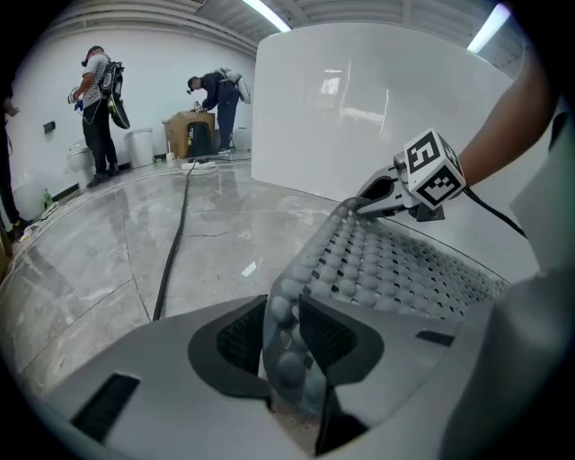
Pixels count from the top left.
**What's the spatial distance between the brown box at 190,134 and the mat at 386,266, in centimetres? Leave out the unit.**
236.4

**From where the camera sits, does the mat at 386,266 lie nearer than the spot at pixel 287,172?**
Yep.

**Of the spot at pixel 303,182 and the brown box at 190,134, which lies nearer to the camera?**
spot at pixel 303,182

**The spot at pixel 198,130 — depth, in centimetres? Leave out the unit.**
145.4

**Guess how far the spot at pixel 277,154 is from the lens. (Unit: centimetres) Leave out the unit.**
44.1

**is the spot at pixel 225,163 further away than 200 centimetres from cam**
Nope.

